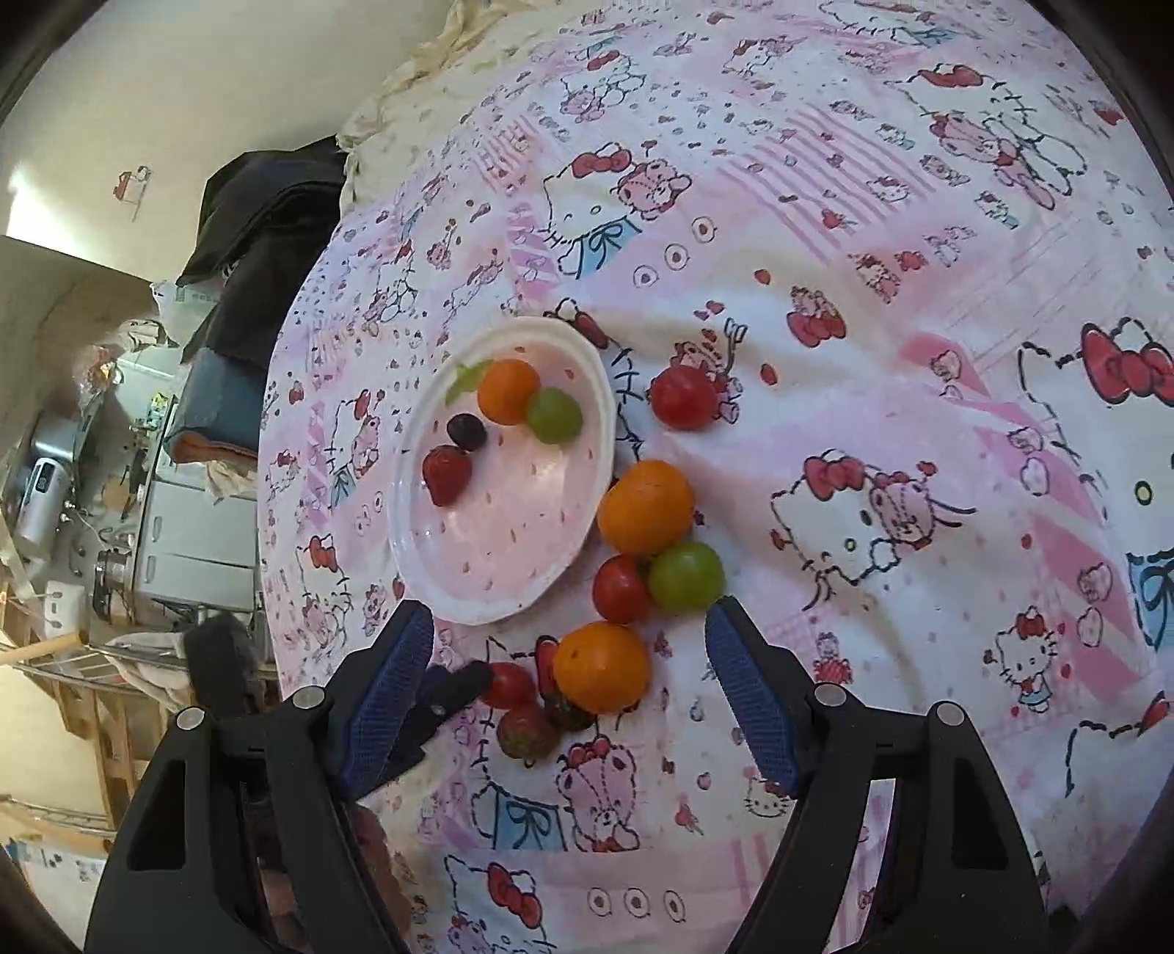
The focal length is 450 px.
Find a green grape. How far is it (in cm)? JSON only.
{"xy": [684, 577], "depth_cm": 17.6}
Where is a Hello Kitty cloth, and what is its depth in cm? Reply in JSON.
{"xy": [917, 307], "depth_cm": 13.4}
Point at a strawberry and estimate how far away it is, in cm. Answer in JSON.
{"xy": [524, 730], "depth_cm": 20.1}
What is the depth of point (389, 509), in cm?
32.3
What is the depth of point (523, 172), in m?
0.35
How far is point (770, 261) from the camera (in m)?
0.18
